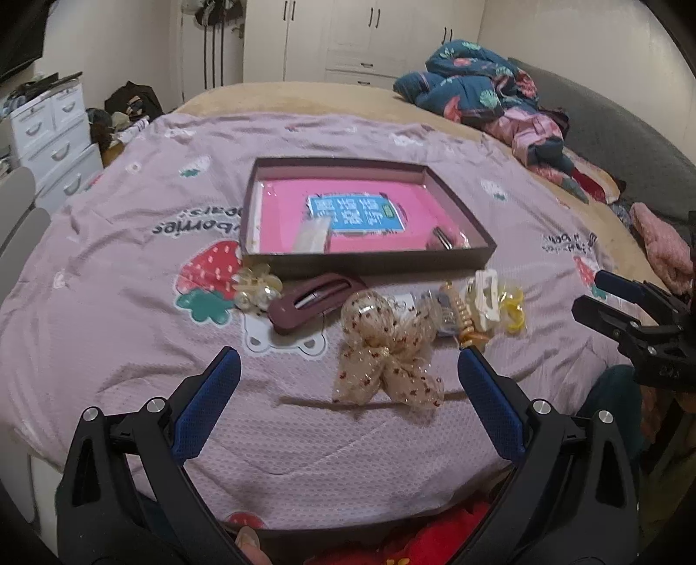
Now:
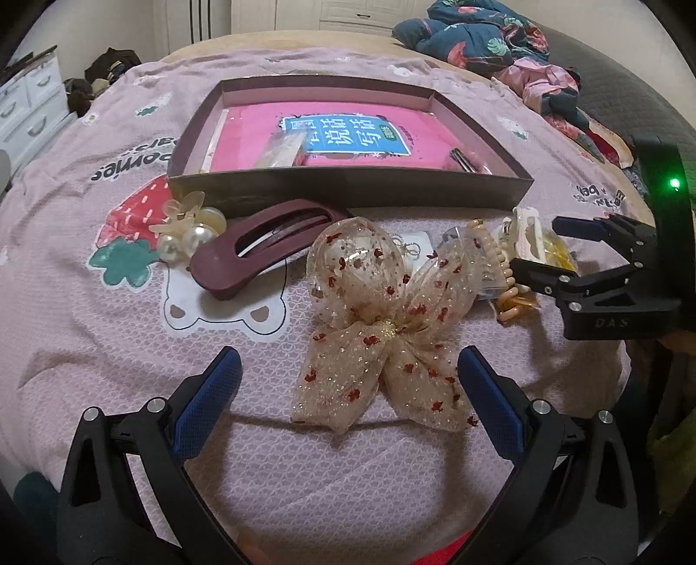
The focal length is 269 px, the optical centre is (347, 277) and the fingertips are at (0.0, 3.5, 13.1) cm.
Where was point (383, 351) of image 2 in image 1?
[382, 361]
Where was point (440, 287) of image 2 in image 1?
[415, 327]
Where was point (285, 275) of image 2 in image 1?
[323, 320]
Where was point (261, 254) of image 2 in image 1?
[310, 308]
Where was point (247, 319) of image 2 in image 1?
[302, 346]
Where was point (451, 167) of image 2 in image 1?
[433, 243]
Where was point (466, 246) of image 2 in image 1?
[432, 303]
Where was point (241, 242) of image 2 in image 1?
[297, 300]
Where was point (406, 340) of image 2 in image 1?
[395, 357]
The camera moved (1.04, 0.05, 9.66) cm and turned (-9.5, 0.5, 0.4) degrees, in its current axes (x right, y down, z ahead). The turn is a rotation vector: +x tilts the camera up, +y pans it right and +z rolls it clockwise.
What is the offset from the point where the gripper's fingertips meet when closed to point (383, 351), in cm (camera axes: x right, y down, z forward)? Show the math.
Match in image 1: (382, 361)
Lens distortion: too large to triangulate
Depth by eye ≈ 10.5 cm
Right of the camera = (x - centre x) · depth / focal length = (383 - 347) · 10.5 / 269 = 1.4 cm
Down from the camera = (y - centre y) · depth / focal length = (351 - 277) · 10.5 / 269 = 2.9 cm
Offset = (right, down, depth) - fingertips = (1.4, 2.9, 10.5) - (0.0, 3.5, 13.1) = (1.4, -0.6, -2.6) cm
Between the fingers? maybe
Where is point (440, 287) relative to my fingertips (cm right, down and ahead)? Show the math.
Match in image 1: (415, 327)
Lens distortion: small
Corrected for the turn = (415, 327) rotated by (9.5, -0.5, -0.4) degrees = (412, 281)
Disparity in x = 412 - 440 = -28 px
Pixels from centre = 412 - 347 = 65 px
Depth = (focal length · move right - pixels from centre · move ahead) / disparity = (269 · 1.04 - 65 · 9.66) / (-28) = (279.76 - 627.9) / (-28) = -348.14 / (-28) = 12.4 cm
Right of the camera ≈ 4.5 cm
Down from the camera ≈ 0.5 cm
Offset = (right, down, depth) - fingertips = (4.5, 0.5, 12.4) - (0.0, 3.5, 13.1) = (4.5, -3.0, -0.7) cm
Between the fingers? no
